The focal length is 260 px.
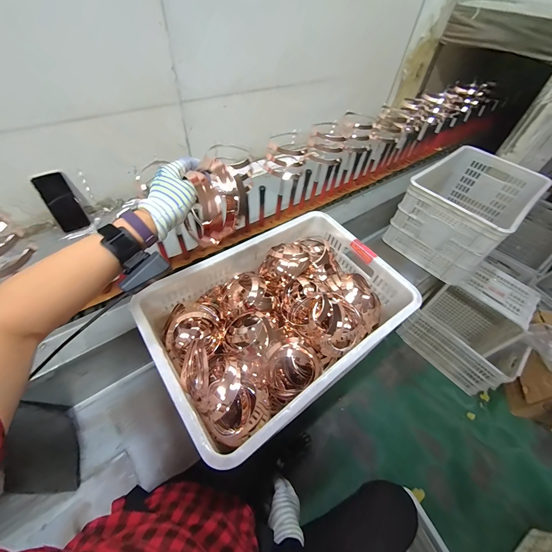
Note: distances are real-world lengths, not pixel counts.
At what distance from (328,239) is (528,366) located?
4.431 ft

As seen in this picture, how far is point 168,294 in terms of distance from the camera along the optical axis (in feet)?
1.835

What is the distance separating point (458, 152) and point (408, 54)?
1.903 ft

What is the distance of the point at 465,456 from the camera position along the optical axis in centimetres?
114.6

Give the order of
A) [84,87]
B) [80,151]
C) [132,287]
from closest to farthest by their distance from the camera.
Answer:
[132,287], [84,87], [80,151]

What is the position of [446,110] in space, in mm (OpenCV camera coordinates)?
(698, -679, 1071)

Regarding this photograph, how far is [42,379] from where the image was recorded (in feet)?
1.747

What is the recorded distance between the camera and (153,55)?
2.389 feet

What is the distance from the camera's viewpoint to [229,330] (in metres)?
0.568

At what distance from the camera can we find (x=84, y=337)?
0.586 meters

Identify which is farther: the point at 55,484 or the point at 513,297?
the point at 513,297

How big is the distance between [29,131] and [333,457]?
1.559 metres

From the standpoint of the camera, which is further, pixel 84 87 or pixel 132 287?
pixel 84 87

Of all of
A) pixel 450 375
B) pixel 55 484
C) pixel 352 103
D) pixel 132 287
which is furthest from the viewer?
pixel 450 375

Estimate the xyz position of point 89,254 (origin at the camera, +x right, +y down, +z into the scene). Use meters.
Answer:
(-0.234, -0.027, 0.328)

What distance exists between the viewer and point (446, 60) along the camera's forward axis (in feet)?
4.204

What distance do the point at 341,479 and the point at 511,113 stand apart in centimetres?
219.6

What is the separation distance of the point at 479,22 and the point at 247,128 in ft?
3.371

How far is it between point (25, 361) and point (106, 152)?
74.8 centimetres

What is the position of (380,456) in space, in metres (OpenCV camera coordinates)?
(0.459, 0.795, 1.148)

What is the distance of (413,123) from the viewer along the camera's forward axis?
3.199 feet

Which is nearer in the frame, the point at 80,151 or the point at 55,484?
the point at 55,484

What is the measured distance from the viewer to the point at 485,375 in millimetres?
1287
